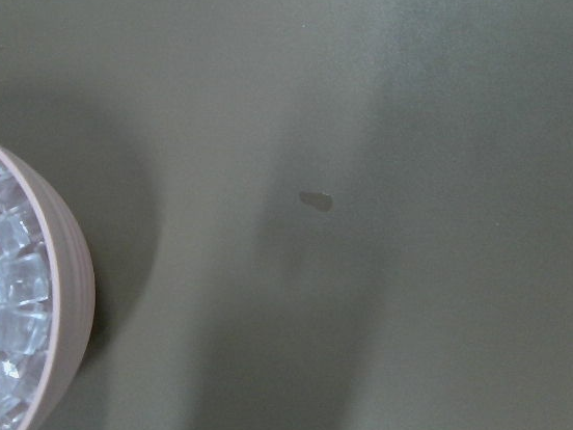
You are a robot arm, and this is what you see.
The point at [391, 14]: more than 60 cm from the lens or not?
Answer:
No.
What's the distance to the point at [88, 364] from the camera position? Round it. Tell me briefly.
Answer:
Close to 32 cm.
Depth reading at the point at [528, 122]? Round it. Tell me briefly.
Answer:
Maybe 29 cm.
Which is further into the scene, the point at [528, 406] or the point at [196, 32]? Tell me briefly.
Answer:
I think the point at [196, 32].
need distance the point at [528, 406] to the point at [528, 122]
Round it. Tell me briefly.
Answer:
Around 17 cm.
The point at [491, 42] is how far from the camera? Round it. Tell me briefly.
Answer:
30 cm.
What is the distance between the camera and the point at [485, 393]? Round it. Tell me briefly.
Answer:
Close to 28 cm.
dist the point at [491, 42] to the point at [391, 14]? Round it. Tell me briefly.
Answer:
Close to 6 cm.
